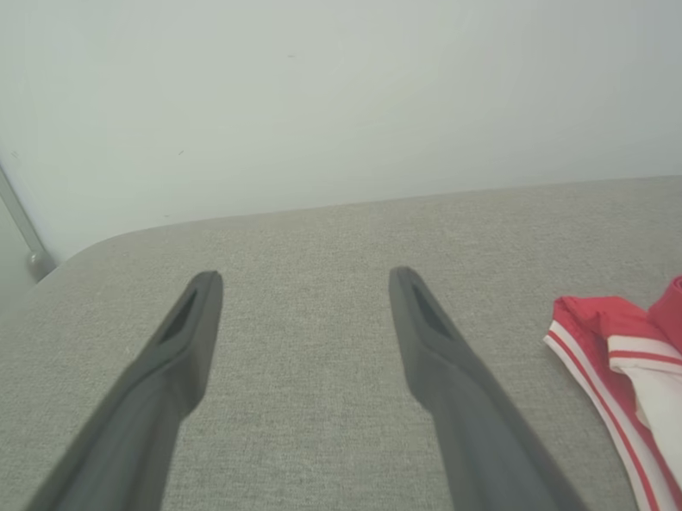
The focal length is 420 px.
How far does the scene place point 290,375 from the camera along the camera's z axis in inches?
10.74

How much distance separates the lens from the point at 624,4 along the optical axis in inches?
21.75

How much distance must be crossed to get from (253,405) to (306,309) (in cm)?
9.1

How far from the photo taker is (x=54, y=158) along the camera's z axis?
729mm

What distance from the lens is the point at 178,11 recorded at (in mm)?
594

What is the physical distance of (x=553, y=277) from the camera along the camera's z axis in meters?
0.323

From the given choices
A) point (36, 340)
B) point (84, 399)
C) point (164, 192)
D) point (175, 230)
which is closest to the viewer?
point (84, 399)

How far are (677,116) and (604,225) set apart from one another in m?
0.396

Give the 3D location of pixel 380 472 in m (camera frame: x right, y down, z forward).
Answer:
(0.020, 0.110, 0.215)

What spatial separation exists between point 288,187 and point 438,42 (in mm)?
320

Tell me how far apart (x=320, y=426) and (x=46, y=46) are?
73.3cm

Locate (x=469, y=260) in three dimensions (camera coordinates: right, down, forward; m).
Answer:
(0.108, 0.004, 0.357)

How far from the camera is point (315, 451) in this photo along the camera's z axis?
228mm

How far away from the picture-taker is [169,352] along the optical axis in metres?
0.080

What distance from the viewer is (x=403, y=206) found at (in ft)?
1.579

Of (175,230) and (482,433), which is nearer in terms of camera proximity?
(482,433)

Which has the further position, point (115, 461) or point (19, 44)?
point (19, 44)

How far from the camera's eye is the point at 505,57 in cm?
59.7

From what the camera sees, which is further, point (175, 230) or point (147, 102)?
point (147, 102)

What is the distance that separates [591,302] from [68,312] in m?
0.426

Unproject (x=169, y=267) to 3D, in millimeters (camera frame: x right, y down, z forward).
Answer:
(-175, 12, 426)

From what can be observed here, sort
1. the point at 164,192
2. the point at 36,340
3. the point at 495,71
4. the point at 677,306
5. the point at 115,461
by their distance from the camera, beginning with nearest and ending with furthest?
1. the point at 115,461
2. the point at 677,306
3. the point at 36,340
4. the point at 495,71
5. the point at 164,192

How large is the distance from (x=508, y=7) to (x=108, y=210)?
0.742 metres
